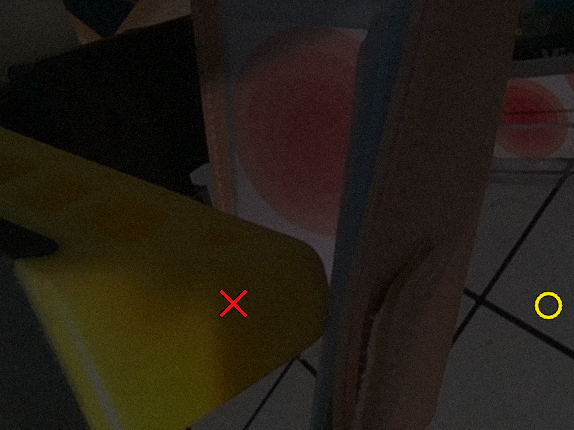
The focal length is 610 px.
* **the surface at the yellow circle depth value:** 318 mm
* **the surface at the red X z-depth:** 84 mm
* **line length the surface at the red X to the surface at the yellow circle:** 280 mm
